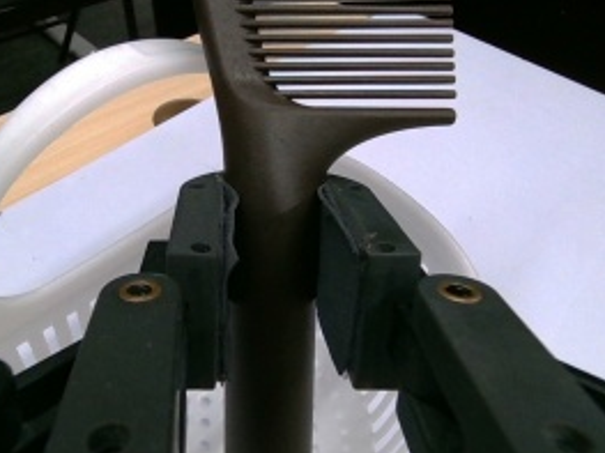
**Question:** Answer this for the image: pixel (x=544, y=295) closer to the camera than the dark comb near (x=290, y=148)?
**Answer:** No.

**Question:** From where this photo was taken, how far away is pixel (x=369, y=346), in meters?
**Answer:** About 0.085 meters.

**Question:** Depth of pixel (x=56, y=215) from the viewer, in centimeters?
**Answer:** About 23.7 centimeters.

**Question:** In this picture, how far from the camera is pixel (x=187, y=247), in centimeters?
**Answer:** About 7.8 centimeters.

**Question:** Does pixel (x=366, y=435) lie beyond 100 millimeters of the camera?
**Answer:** Yes.

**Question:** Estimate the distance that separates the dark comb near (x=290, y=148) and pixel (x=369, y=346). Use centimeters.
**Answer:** About 4.0 centimeters.

